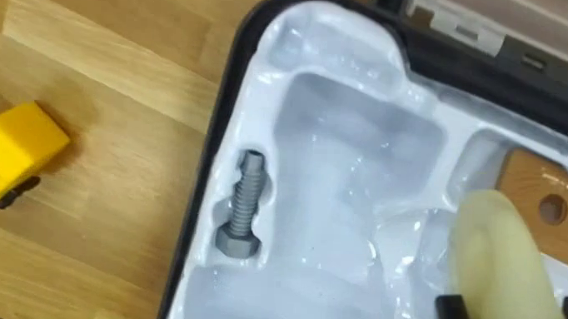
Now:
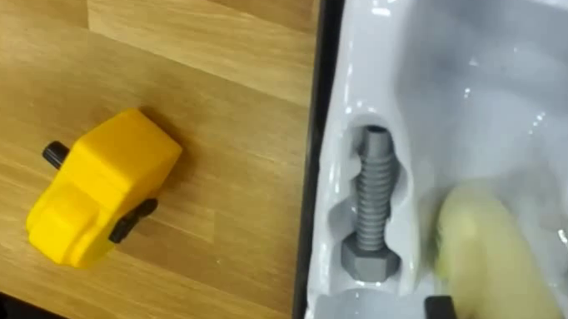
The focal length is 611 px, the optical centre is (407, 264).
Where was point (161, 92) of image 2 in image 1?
[59, 92]
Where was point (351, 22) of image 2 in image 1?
[247, 81]
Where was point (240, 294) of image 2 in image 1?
[99, 266]
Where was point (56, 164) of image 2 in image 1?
out of view
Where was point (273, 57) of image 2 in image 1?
[166, 84]
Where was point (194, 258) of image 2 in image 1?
[60, 232]
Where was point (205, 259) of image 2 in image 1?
[71, 234]
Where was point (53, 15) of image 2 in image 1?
out of view
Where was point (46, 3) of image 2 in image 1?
out of view
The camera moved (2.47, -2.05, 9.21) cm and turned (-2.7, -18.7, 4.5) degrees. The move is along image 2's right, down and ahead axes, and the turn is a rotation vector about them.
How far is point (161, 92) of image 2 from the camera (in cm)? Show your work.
Match in image 1: (59, 92)
Lens distortion: small
Corrected for the turn = (59, 92) rotated by (2.7, 18.7, -4.5) degrees = (274, 101)
Shift in x = 274 - 161 = 113 px
Pixels from centre = 274 - 407 = -133 px
Depth = (focal length × move right - pixels from centre × move ahead) / shift = (611 × 2.47 - (-133) × 9.21) / 113 = (1509.17 - (-1224.93)) / 113 = 2734.1 / 113 = 24.2 cm
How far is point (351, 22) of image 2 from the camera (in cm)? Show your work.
Match in image 1: (247, 81)
Lens distortion: small
Corrected for the turn = (247, 81) rotated by (2.7, 18.7, -4.5) degrees = (434, 61)
Shift in x = 434 - 351 = 83 px
Pixels from centre = 434 - 407 = 27 px
Depth = (focal length × move right - pixels from centre × move ahead) / shift = (611 × 2.47 - 27 × 9.21) / 83 = (1509.17 - 248.67) / 83 = 1260.5 / 83 = 15.2 cm
